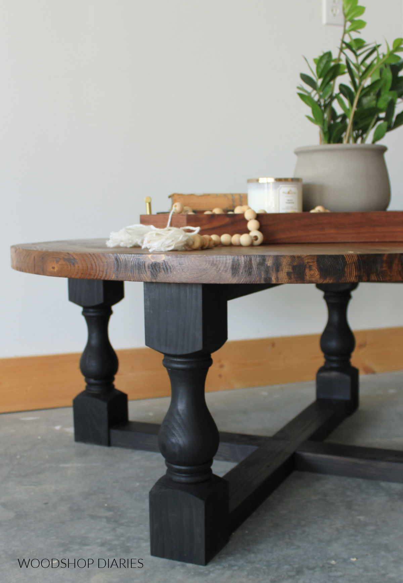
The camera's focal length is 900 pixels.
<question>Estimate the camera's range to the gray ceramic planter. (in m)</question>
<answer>1.61</answer>
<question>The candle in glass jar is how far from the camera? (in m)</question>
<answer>1.54</answer>
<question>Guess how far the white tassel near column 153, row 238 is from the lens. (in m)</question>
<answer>1.29</answer>
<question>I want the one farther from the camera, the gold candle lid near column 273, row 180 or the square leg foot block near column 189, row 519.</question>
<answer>gold candle lid</answer>
